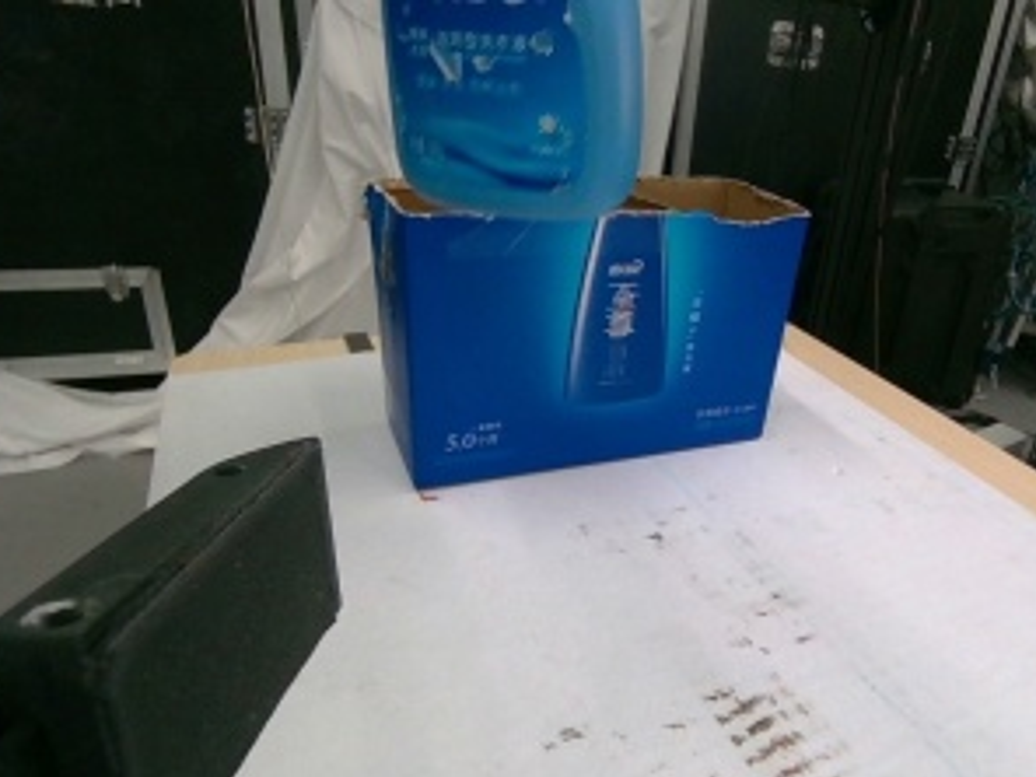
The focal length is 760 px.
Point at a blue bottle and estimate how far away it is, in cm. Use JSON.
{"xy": [516, 71], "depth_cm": 22.1}
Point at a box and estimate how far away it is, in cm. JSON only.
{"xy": [586, 334], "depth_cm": 44.9}
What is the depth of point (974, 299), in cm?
206.7
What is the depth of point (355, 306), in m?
1.83
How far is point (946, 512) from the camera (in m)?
0.48
